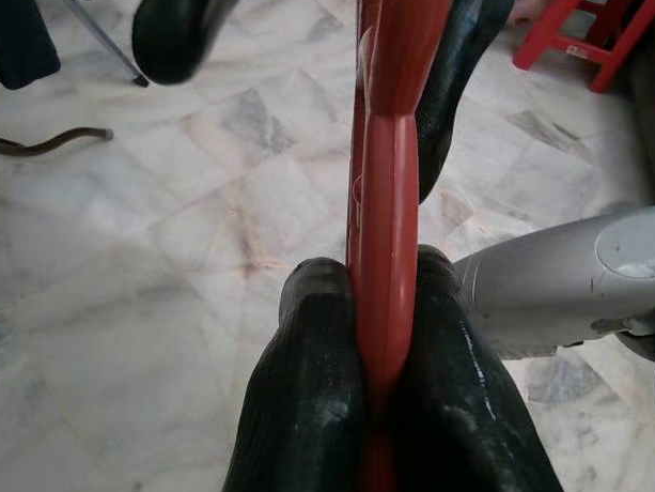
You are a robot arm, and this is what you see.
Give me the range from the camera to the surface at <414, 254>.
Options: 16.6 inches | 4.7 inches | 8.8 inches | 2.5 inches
2.5 inches
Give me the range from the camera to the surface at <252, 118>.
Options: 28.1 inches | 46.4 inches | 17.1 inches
46.4 inches
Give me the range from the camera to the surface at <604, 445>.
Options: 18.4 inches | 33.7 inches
33.7 inches
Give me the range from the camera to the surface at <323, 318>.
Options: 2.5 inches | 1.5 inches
2.5 inches
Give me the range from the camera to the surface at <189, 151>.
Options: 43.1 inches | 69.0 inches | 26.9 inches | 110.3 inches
43.1 inches
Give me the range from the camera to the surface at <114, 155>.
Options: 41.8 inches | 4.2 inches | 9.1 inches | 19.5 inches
41.8 inches
